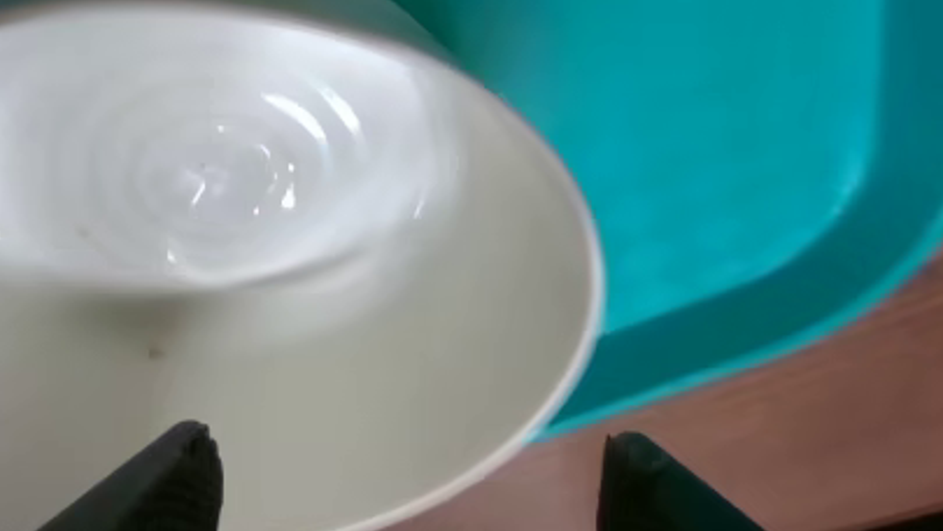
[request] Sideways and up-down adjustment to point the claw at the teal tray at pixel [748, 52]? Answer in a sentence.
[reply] You'd go 7 centimetres right and 3 centimetres up.
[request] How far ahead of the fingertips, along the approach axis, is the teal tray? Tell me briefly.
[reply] Estimated 8 centimetres.
